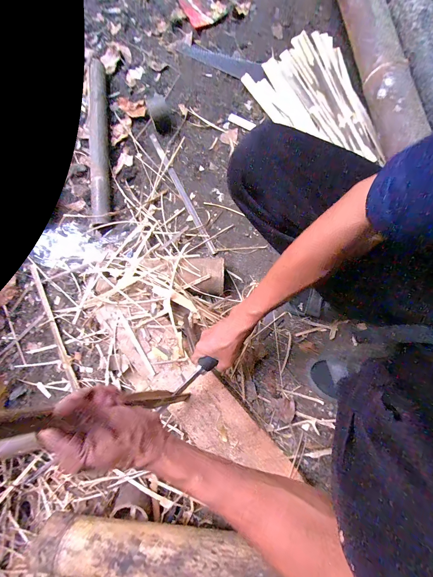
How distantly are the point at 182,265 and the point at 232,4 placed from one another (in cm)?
86.7

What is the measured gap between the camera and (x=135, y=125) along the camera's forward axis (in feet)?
2.269

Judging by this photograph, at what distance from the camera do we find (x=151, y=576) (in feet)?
1.325

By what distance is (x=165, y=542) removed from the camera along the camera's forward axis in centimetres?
43.0

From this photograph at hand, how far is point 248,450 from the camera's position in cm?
49.7

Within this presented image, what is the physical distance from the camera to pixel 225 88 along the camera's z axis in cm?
70.1

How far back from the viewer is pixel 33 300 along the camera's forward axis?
59.9 cm

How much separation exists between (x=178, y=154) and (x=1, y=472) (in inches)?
32.77

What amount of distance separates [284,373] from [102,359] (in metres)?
0.421

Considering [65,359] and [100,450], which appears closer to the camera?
[100,450]

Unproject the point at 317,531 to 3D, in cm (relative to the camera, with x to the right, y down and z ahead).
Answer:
(9.6, 23.1, 23.3)

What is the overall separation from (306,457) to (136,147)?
0.868 metres

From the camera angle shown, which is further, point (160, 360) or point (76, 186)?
point (76, 186)

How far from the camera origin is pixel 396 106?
20.91 inches

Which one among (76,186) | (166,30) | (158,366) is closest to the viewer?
(158,366)

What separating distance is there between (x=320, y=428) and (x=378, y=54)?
33.25 inches

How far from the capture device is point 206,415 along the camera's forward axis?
50.5cm

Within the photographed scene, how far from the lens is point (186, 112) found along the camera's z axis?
0.700 metres

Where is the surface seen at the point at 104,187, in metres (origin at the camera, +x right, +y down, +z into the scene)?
(-0.285, -0.257, 0.627)

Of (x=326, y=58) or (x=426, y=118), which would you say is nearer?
(x=426, y=118)

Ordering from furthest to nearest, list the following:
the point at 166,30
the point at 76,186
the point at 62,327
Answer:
the point at 166,30 → the point at 76,186 → the point at 62,327

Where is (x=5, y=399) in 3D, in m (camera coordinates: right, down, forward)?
(-0.471, 0.247, 0.548)

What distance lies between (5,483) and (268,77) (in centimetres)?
115.3
